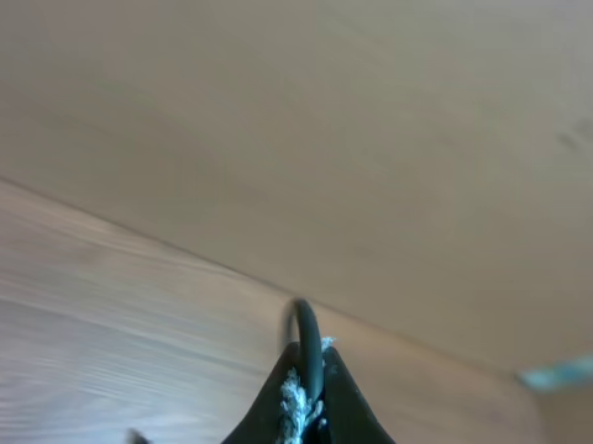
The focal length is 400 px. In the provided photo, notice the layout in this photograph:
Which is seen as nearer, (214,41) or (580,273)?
(214,41)

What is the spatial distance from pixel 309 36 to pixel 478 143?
267 mm

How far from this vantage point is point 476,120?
0.500 metres

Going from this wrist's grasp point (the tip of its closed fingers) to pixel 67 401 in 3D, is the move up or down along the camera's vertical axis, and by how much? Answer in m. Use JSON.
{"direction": "down", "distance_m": 0.189}

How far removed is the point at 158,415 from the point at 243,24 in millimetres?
509

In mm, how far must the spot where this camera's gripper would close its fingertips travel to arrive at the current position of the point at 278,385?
26

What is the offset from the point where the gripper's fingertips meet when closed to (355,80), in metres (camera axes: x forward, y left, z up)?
(0.372, -0.065, 0.200)

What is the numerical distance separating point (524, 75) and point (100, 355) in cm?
64.8

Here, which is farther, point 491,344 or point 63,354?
point 491,344

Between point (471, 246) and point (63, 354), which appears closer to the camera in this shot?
point (63, 354)

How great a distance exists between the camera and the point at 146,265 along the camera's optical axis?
66.4 cm

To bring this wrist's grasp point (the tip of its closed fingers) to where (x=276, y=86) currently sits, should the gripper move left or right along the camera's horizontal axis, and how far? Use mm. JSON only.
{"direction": "left", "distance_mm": 28}

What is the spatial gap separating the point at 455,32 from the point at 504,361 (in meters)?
0.941

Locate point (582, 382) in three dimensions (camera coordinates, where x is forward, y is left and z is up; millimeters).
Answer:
(917, -687, -387)

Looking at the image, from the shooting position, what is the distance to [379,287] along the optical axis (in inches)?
31.50

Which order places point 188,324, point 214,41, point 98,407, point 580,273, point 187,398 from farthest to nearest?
point 580,273
point 188,324
point 187,398
point 98,407
point 214,41

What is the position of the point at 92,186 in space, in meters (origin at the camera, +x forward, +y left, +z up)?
(0.605, 0.300, 0.052)

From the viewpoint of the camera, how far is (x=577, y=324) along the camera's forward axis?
917 millimetres

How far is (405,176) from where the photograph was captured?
1.894ft

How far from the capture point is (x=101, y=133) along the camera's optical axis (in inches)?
20.96

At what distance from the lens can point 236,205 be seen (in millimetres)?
629

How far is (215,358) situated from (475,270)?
19.54 inches

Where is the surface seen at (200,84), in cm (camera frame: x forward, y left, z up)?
(47.6, 11.1, 16.1)

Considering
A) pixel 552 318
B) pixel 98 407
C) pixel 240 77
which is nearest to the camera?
pixel 240 77

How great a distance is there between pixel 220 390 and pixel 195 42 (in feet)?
1.602

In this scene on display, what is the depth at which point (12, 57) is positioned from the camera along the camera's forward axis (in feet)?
1.501

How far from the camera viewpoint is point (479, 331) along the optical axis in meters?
0.927
